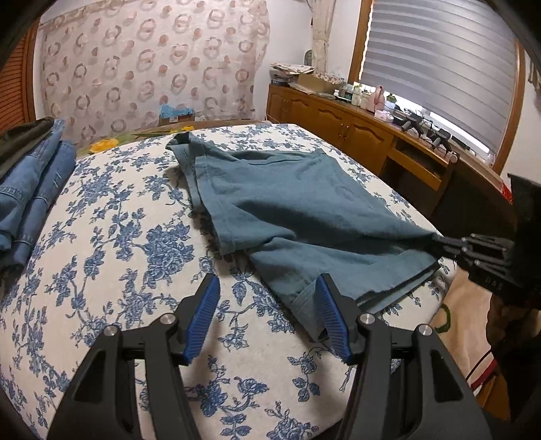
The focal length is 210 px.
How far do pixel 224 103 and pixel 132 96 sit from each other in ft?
3.03

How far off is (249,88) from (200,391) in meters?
2.27

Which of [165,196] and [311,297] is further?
[165,196]

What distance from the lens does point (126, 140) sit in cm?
96.2

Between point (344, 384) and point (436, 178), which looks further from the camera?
point (436, 178)

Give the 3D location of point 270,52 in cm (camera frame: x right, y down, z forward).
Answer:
(1.3, -180.0, 161.8)

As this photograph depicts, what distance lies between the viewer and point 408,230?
7.16 inches

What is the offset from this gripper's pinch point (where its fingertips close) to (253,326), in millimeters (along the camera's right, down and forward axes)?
(-10, 36, 2)

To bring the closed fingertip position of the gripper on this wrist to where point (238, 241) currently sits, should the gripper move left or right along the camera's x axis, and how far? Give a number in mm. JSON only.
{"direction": "left", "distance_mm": 22}

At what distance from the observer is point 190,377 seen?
9.8cm

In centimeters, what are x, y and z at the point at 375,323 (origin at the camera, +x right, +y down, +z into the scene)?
(4.3, 4.0, 7.0)

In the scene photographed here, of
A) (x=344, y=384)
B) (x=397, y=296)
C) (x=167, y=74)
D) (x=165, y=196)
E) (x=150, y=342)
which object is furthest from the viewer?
(x=167, y=74)

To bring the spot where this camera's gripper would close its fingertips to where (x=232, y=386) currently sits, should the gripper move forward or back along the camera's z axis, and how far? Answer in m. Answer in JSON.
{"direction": "back", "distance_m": 0.031}

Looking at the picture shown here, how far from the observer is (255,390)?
0.326 ft

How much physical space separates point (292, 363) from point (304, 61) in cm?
260.7

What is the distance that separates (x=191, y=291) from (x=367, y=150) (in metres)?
1.39

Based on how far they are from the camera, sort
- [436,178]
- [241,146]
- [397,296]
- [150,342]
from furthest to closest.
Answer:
[436,178] > [241,146] > [397,296] > [150,342]

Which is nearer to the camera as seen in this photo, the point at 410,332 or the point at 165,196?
the point at 410,332

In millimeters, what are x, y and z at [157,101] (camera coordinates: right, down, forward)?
(-1036, -1155, 1477)

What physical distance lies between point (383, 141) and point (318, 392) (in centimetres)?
135.4

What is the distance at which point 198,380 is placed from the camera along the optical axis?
0.10 m

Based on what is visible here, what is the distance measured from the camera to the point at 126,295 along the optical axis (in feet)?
0.42

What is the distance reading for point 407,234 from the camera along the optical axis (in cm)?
18.2

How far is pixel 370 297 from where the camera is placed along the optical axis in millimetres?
135

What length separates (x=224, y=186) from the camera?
0.20m

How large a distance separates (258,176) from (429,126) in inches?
58.38

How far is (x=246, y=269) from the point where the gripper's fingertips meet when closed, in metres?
0.04
